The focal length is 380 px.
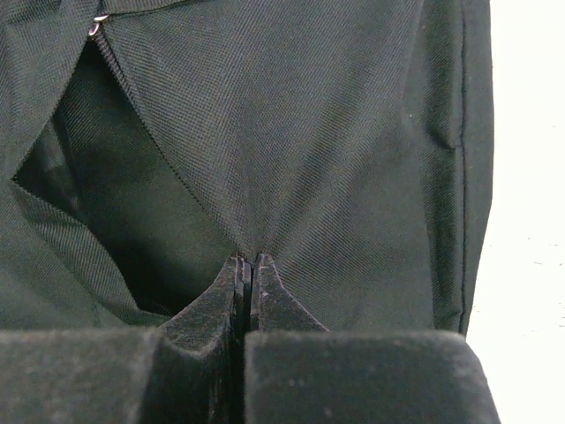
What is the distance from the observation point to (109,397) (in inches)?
1.15

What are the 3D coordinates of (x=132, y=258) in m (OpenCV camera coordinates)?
(-0.076, 0.024, 0.191)

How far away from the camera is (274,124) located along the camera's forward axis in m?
0.176

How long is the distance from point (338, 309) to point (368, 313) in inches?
0.85

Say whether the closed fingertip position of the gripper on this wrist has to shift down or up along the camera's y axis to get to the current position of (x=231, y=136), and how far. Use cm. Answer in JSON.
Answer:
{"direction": "up", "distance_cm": 5.2}

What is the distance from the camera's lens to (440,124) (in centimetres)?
21.4

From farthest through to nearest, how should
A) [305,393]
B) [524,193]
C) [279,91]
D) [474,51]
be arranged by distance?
[524,193]
[474,51]
[279,91]
[305,393]

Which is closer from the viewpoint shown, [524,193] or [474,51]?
[474,51]

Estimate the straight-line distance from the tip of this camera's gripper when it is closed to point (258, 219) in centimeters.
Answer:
2.6

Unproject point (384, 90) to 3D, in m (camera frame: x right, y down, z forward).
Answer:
(0.050, -0.060, 0.191)

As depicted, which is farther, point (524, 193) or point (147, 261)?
point (524, 193)

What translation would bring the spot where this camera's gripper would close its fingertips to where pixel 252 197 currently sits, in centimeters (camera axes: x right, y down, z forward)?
(-0.3, -2.6, 1.9)

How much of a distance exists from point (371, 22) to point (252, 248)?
12.4 centimetres

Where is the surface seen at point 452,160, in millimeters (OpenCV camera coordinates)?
(94, -29, 215)

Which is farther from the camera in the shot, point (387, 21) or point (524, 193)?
point (524, 193)

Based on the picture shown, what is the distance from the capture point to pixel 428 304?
0.227 metres

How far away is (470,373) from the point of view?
31 mm

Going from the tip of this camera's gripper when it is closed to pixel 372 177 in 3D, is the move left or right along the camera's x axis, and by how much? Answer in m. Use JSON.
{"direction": "right", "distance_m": 0.056}

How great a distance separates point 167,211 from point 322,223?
7.6 cm

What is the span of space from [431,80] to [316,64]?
0.073 meters

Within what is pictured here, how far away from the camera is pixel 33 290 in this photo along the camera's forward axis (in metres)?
0.195

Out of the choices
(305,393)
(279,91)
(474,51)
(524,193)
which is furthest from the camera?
(524,193)

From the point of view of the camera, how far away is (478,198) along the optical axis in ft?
0.716

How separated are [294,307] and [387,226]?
12.9 cm

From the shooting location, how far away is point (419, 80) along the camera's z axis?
0.697 ft

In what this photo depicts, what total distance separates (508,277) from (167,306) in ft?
1.012

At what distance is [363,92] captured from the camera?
0.188 meters
